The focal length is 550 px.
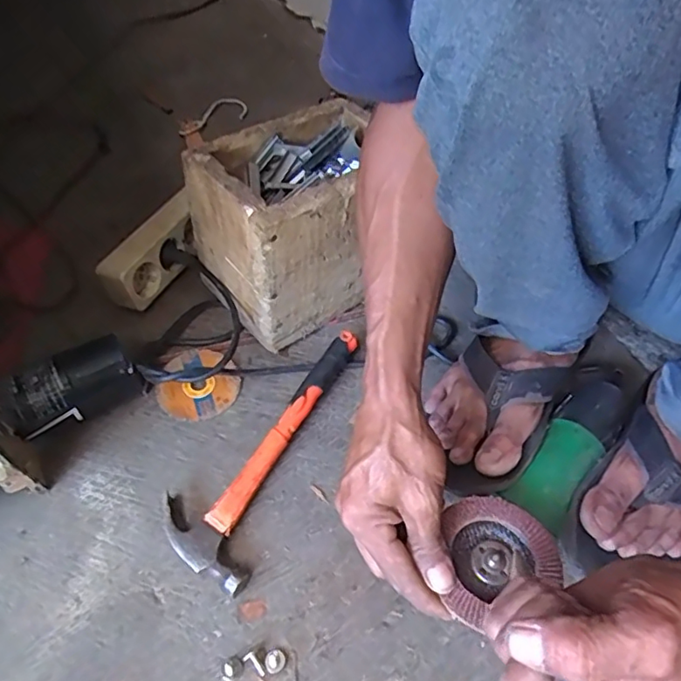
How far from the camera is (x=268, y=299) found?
51.4 centimetres

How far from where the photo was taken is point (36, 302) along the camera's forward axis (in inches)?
25.65

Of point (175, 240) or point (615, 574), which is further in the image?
point (175, 240)

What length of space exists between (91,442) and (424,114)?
0.427m

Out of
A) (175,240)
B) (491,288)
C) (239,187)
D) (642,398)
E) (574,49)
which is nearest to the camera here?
(574,49)

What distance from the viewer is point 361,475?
1.176 feet

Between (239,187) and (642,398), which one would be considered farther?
(642,398)

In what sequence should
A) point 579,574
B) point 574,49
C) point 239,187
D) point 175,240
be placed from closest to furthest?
point 574,49 → point 579,574 → point 239,187 → point 175,240

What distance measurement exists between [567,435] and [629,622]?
0.253m

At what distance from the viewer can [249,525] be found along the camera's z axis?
47.4cm

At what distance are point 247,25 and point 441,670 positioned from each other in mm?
1118

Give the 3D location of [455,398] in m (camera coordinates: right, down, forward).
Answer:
(0.107, 0.054, 0.516)

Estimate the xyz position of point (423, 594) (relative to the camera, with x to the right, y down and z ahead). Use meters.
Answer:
(0.053, 0.162, 0.355)

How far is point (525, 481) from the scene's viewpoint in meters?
0.443

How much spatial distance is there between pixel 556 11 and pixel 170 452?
45.3 centimetres

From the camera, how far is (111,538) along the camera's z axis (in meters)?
0.464

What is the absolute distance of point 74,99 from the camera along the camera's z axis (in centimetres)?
85.5

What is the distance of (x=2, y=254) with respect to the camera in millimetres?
628

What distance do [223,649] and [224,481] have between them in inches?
5.26

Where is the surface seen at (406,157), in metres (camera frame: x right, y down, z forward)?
(0.045, -0.124, 0.375)

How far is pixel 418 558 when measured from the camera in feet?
1.182

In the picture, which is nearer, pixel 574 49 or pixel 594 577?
pixel 574 49

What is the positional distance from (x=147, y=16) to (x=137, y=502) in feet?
3.266
